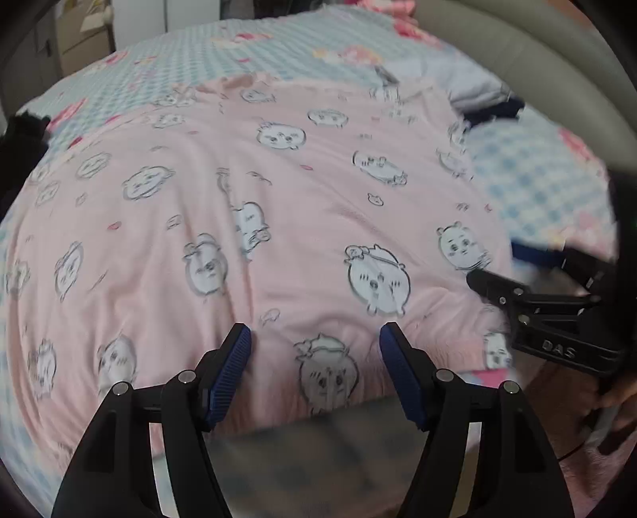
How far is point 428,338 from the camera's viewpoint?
11.9 cm

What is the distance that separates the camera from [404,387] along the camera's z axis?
0.074 m

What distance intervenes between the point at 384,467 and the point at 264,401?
0.071 m

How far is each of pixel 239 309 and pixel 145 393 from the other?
0.062 m

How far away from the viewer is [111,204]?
137 millimetres

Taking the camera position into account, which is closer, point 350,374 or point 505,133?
point 350,374

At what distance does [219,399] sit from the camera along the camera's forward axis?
0.235 feet

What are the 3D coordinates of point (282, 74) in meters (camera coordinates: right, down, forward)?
(-0.049, -0.299, 0.301)

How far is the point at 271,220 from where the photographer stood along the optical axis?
5.68 inches

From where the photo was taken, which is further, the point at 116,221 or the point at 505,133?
the point at 505,133

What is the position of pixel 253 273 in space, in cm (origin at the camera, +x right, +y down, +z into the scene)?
(-3.1, 0.5, 12.6)

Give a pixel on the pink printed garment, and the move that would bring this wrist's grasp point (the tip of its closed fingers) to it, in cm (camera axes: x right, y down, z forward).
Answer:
(279, 207), offset (-2.1, -7.0, 1.9)

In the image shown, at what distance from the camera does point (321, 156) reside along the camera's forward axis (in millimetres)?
182

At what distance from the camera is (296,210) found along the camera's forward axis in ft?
0.490

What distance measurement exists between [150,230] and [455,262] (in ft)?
0.659

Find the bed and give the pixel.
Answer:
(558, 176)

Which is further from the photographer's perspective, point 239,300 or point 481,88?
point 481,88

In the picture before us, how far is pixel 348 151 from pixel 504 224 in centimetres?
16.2

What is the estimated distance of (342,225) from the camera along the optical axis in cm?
14.6
